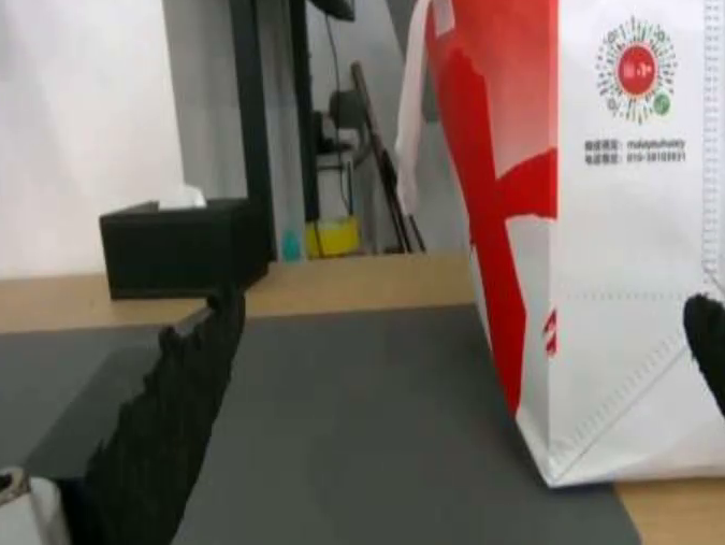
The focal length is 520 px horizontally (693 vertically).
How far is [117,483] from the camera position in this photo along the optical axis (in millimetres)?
78

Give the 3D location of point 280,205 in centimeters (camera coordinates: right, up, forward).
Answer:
(-17.6, 10.7, 117.9)

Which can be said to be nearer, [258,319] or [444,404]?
[444,404]

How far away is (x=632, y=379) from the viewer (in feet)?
0.96

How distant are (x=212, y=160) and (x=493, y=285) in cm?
77.8

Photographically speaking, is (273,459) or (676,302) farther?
(273,459)

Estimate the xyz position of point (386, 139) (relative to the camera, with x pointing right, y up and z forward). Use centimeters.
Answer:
(12.9, 51.6, 274.9)

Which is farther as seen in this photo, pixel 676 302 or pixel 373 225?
pixel 373 225

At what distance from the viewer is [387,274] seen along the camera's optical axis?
2.545ft

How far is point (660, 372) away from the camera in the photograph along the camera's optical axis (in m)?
0.29

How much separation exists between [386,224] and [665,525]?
2.64 m

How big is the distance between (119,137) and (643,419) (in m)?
0.87

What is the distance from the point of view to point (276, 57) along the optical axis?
48.76 inches

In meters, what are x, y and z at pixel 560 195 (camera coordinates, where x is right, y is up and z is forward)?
(0.113, 0.033, 0.290)

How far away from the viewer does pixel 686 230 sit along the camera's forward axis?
279mm

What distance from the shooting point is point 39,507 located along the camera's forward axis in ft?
0.22

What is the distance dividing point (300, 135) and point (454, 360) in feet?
3.28

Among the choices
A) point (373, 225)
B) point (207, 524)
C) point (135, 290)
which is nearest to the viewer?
point (207, 524)

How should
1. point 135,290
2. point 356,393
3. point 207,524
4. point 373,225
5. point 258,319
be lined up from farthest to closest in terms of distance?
point 373,225, point 135,290, point 258,319, point 356,393, point 207,524

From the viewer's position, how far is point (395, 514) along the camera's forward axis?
1.048 ft

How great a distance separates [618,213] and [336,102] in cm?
221.5

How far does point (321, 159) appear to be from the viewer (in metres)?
1.94

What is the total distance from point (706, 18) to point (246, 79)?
82.1 centimetres
